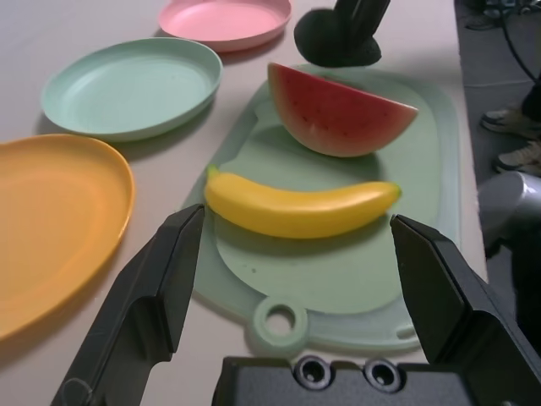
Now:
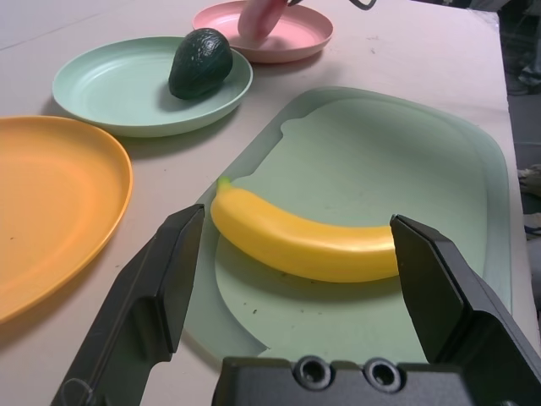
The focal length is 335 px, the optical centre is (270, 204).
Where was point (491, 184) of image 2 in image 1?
[444, 137]
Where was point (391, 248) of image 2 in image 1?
[358, 204]
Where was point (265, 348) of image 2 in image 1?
[265, 296]
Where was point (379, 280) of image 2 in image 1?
[351, 231]
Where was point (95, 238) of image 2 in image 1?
[112, 233]
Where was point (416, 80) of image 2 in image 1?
hidden
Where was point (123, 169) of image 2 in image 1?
[124, 173]
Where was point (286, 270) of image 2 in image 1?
[274, 234]
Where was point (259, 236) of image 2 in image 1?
[248, 210]
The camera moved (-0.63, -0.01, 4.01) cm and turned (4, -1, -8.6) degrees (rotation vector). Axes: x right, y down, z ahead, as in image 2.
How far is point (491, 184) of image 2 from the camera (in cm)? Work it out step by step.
In image 1: (444, 137)
Lens distortion: small
Without the rotation = (444, 137) rotated by (-4, 1, 8.6) degrees = (456, 188)
Parallax in x = 456 − 491 = -35 px
Pixels from centre = 456 − 270 = 186 px
Depth = (focal length × move right − pixels from centre × move ahead) / parallax = (335 × (-0.63) − 186 × 4.01) / (-35) = (-211.05 − 745.86) / (-35) = -956.91 / (-35) = 27.3 cm
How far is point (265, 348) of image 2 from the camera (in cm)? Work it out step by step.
In image 1: (265, 296)
Lens distortion: small
Without the rotation = (265, 296) rotated by (-4, 1, 8.6) degrees = (255, 320)
Parallax in y = 320 − 348 = -28 px
Pixels from centre = 320 − 204 = 116 px
Depth = (focal length × move down − pixels from centre × move ahead) / parallax = (335 × (-0.01) − 116 × 4.01) / (-28) = (-3.35 − 465.16) / (-28) = -468.51 / (-28) = 16.7 cm
